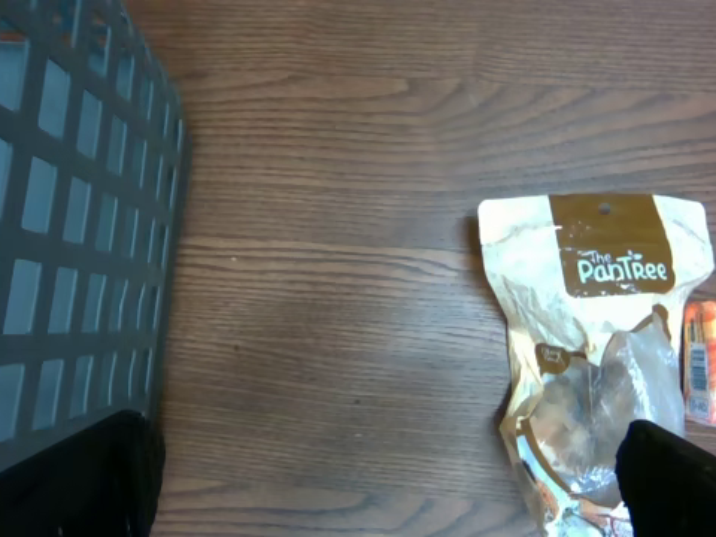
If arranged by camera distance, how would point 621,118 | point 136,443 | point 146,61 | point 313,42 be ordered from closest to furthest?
1. point 136,443
2. point 146,61
3. point 621,118
4. point 313,42

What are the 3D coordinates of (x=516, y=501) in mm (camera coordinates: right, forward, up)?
(102, 304, -150)

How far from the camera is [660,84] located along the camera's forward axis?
330 millimetres

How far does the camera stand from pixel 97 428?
0.277 feet

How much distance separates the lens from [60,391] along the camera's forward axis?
207 millimetres

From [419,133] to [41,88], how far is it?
8.99 inches

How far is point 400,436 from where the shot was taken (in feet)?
1.036

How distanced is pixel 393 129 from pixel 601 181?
0.150 m

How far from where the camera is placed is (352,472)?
0.315 m

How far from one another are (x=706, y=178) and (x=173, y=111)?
1.168ft

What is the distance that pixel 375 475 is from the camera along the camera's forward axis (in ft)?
1.030

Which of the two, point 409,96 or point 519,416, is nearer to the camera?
point 519,416

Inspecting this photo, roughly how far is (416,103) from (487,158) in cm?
6.4

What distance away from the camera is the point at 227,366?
1.086ft

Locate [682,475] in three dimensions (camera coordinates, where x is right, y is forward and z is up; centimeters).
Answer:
(5.1, 7.3, -3.3)

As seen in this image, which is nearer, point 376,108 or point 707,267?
point 707,267

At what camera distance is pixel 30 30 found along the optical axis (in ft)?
0.548
